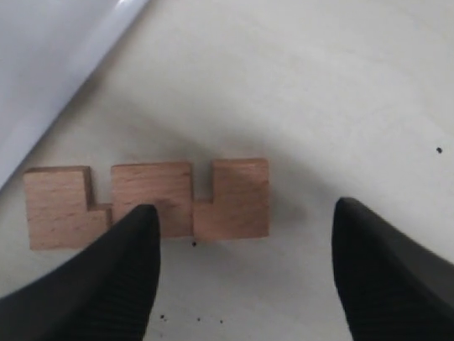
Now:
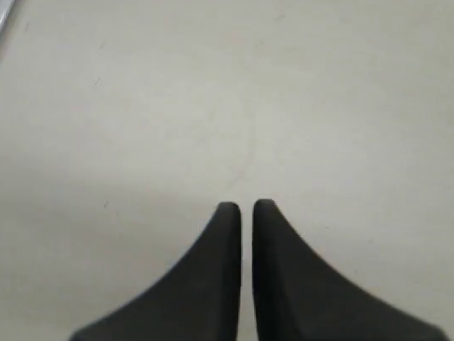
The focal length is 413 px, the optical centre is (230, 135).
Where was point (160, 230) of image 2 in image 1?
out of view
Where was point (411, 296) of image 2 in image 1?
out of view
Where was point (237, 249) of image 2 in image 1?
on the gripper
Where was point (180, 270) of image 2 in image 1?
on the gripper
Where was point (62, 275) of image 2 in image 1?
out of view
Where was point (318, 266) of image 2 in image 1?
on the gripper
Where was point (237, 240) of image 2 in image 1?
on the gripper
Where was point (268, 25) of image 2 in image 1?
out of view
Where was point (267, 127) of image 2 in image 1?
out of view
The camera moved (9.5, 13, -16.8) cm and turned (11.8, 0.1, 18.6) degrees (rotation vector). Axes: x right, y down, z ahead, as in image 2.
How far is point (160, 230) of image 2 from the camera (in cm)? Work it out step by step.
Match in image 1: out of view, so can't triangulate
Depth ≈ 29.1 cm
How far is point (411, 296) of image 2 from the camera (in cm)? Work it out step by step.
Match in image 1: out of view, so can't triangulate
Depth ≈ 30.6 cm
